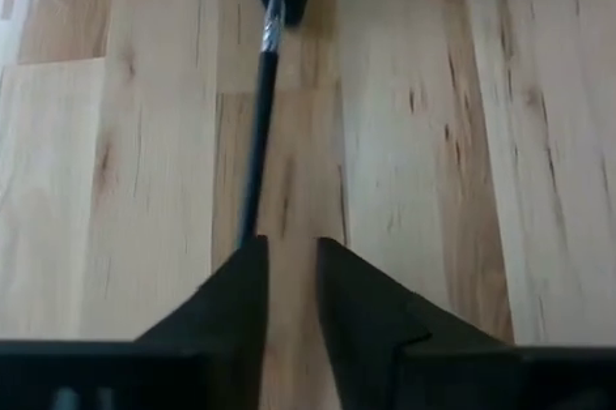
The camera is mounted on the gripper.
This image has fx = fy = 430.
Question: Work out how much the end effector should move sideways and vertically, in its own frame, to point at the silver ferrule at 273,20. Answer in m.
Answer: 0.006 meters left; 0.059 meters up

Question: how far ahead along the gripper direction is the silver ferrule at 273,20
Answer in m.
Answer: Around 0.059 meters

